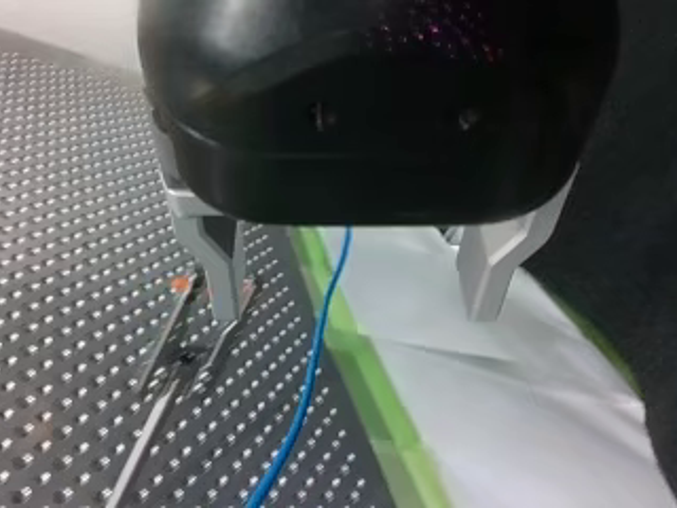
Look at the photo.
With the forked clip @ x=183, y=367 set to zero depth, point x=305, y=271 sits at 182 mm.
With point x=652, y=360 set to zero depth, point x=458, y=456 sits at -253 mm.
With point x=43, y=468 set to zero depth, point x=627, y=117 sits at 454 mm.
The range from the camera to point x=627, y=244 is 800 mm.
